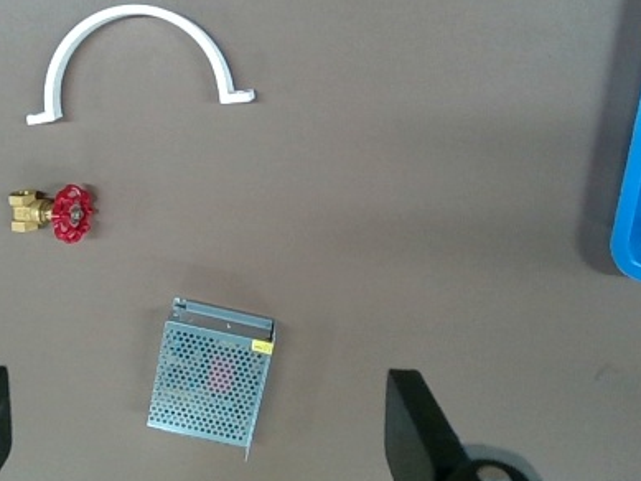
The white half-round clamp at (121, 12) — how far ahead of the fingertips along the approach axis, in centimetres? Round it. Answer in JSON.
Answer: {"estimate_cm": 39}
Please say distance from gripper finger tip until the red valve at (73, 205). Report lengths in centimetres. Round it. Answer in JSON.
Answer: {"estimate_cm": 42}
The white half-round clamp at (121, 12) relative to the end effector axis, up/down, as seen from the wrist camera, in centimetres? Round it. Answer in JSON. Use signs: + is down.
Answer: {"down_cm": -16}
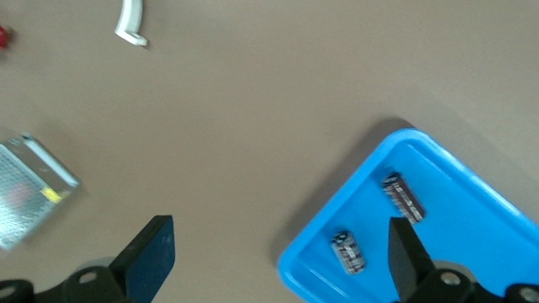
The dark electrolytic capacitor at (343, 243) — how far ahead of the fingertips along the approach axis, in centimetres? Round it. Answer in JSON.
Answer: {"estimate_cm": 28}
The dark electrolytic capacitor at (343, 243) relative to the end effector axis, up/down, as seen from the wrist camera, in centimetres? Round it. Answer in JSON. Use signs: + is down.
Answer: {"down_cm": 14}
